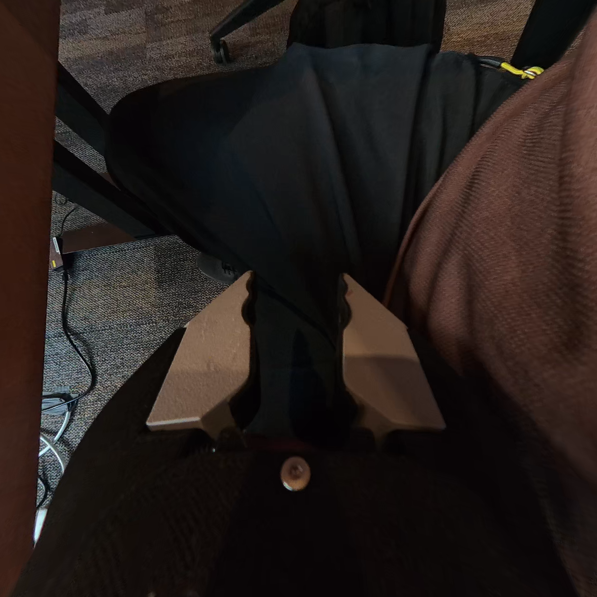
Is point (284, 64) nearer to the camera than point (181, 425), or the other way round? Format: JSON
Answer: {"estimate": "point (181, 425)"}
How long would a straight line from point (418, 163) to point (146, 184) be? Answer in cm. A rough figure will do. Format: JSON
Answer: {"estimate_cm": 21}
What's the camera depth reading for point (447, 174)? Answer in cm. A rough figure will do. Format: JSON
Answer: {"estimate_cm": 14}
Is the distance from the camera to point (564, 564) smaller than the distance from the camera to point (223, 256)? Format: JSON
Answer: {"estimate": true}
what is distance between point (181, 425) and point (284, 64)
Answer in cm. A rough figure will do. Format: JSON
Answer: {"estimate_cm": 24}
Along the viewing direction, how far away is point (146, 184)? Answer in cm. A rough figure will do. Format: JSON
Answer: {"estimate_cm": 21}
